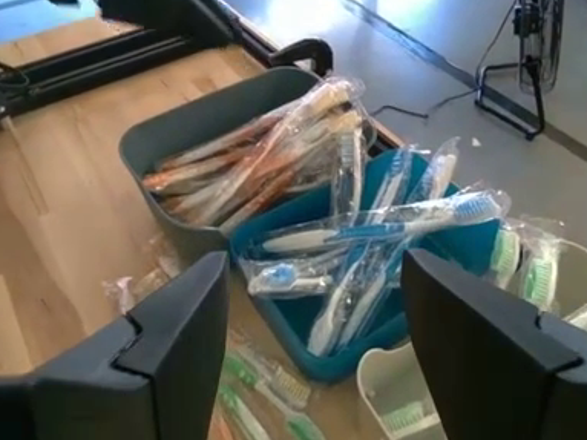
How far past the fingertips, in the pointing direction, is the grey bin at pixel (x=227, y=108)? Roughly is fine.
38 centimetres
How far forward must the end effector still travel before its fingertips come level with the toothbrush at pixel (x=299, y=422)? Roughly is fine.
16 centimetres
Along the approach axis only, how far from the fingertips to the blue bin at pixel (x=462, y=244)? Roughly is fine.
25 centimetres
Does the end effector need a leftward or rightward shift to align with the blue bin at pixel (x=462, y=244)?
right
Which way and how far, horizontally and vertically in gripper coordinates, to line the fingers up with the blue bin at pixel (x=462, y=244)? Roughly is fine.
right by 13 centimetres, down by 13 centimetres
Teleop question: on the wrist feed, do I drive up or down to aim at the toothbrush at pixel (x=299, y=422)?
down
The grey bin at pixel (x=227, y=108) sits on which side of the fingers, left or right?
left
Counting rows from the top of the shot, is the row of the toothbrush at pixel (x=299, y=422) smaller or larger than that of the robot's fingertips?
larger
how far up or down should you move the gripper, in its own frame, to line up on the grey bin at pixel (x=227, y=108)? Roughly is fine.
down by 5 centimetres
